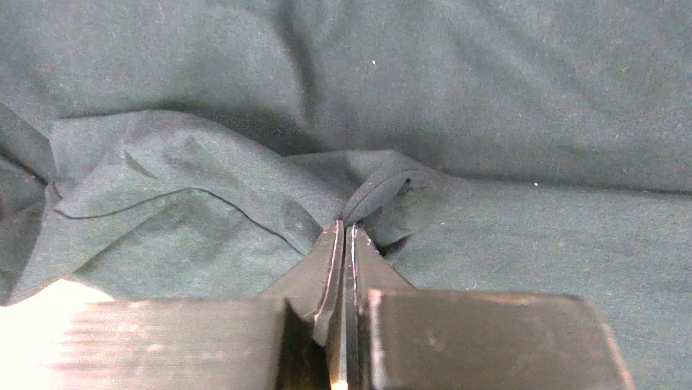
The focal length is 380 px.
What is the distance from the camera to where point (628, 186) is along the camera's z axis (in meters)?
0.171

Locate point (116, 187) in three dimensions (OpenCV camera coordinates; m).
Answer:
(-0.119, -0.004, 0.193)

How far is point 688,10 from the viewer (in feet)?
0.484

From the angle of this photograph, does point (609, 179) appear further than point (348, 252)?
Yes

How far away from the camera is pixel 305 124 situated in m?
0.194

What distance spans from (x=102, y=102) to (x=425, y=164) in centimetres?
18.6

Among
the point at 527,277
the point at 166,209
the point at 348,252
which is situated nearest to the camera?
the point at 348,252

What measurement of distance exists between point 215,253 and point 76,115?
11.8 cm

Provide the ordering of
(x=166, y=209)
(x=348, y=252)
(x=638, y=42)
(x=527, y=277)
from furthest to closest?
(x=166, y=209) → (x=527, y=277) → (x=638, y=42) → (x=348, y=252)

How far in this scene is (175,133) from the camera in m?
0.178

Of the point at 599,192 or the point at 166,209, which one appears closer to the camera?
the point at 599,192

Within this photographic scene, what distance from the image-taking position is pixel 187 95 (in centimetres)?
20.3

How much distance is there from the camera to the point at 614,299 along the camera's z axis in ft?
0.600

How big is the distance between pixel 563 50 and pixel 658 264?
0.354 feet

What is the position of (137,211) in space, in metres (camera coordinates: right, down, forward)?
(-0.117, 0.009, 0.209)

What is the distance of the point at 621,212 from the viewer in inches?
6.57

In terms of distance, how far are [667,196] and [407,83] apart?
4.95 inches

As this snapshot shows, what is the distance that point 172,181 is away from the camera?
0.631 feet

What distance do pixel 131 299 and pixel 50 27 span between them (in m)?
0.171

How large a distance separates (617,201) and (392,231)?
10.1cm

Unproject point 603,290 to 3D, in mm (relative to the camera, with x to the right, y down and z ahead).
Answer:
(125, 46, 182)

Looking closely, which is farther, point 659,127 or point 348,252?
point 659,127

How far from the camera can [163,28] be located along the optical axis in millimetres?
195
